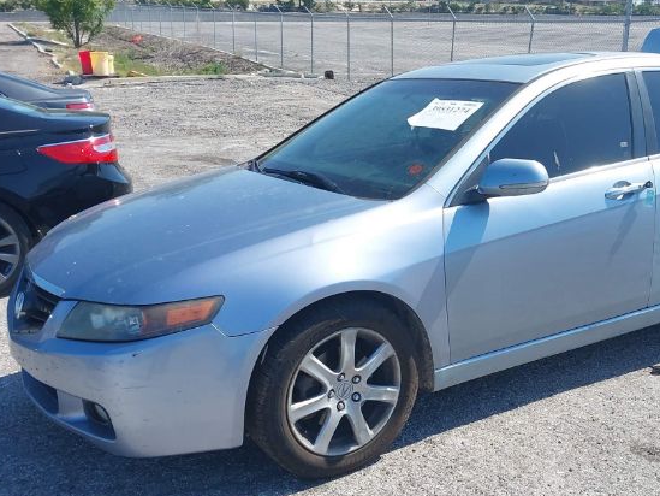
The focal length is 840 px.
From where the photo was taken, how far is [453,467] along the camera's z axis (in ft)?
11.7

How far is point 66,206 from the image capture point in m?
6.10

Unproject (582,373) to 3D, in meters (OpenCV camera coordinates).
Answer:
(1.37, 0.68, 4.49)

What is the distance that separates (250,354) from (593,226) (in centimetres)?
184

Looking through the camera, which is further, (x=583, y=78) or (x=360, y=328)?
(x=583, y=78)

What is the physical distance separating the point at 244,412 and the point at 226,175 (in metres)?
1.63

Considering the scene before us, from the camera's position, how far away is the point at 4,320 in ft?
18.1

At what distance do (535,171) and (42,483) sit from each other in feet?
8.06

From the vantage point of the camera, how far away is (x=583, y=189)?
4.01 m

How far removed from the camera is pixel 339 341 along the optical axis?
3388mm

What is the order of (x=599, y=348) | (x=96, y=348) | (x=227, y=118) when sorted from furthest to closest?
(x=227, y=118)
(x=599, y=348)
(x=96, y=348)

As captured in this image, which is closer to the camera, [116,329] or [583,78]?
[116,329]

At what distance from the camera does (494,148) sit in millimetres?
3847

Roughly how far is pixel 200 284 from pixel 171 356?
289 millimetres

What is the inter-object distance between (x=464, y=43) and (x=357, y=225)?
33210mm

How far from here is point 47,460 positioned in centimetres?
374

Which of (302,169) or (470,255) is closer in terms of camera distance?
(470,255)

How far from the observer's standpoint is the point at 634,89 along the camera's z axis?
4380 mm

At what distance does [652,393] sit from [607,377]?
27 centimetres

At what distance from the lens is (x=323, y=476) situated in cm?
345

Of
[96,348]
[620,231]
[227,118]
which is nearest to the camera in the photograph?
[96,348]

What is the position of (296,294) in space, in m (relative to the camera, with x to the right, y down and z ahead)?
(-0.13, 0.18, 3.23)

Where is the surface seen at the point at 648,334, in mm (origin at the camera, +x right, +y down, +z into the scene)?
(1961, 529, 5050)
